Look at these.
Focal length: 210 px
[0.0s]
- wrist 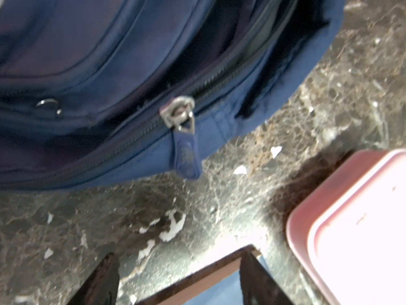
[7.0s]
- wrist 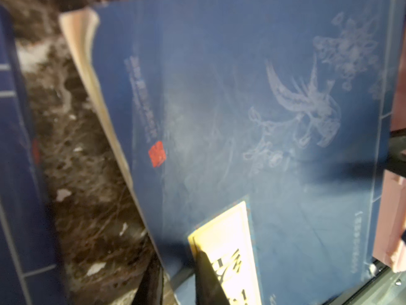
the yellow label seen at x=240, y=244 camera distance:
10.5 cm.
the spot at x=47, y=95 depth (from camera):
5.4 cm.
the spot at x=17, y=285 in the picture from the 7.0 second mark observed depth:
5.7 cm.
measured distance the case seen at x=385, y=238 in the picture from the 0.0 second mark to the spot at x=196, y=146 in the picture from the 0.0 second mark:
12.0 cm.
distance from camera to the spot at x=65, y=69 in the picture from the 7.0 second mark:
5.5 cm.
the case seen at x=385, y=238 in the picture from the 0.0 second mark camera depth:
13.0 cm.
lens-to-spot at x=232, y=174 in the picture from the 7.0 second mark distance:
8.8 cm.
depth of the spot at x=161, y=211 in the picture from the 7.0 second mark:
7.8 cm.
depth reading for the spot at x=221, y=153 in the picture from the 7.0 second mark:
8.2 cm.
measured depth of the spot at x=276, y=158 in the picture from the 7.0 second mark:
9.7 cm.
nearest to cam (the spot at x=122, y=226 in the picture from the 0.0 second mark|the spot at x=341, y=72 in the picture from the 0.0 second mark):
The spot at x=122, y=226 in the picture from the 0.0 second mark.
